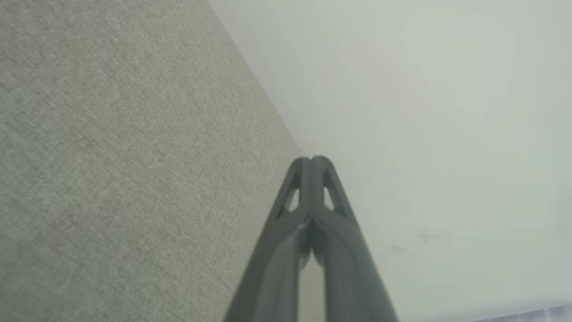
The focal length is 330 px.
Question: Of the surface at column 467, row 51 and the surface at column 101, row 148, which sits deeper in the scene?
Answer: The surface at column 467, row 51 is the farther one.

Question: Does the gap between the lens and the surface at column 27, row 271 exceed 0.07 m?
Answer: Yes.

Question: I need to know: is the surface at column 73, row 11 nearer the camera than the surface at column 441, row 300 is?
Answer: Yes.

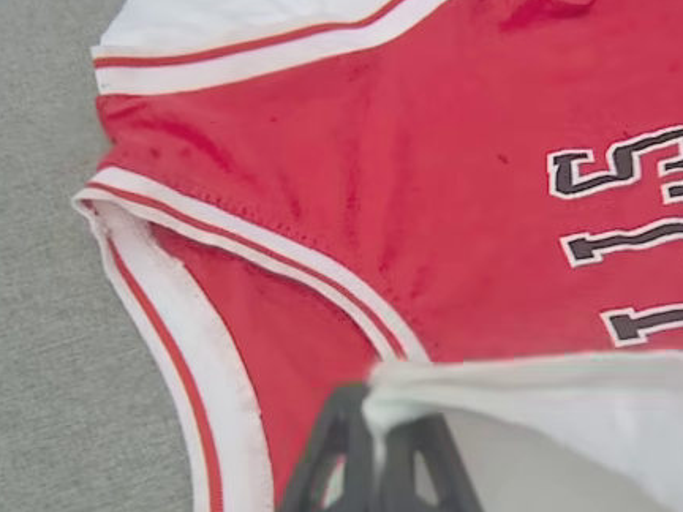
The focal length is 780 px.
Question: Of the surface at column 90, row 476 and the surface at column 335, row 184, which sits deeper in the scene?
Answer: The surface at column 335, row 184 is the farther one.

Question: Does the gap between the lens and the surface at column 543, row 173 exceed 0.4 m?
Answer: No.

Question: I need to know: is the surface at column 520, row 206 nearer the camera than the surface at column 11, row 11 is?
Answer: Yes.

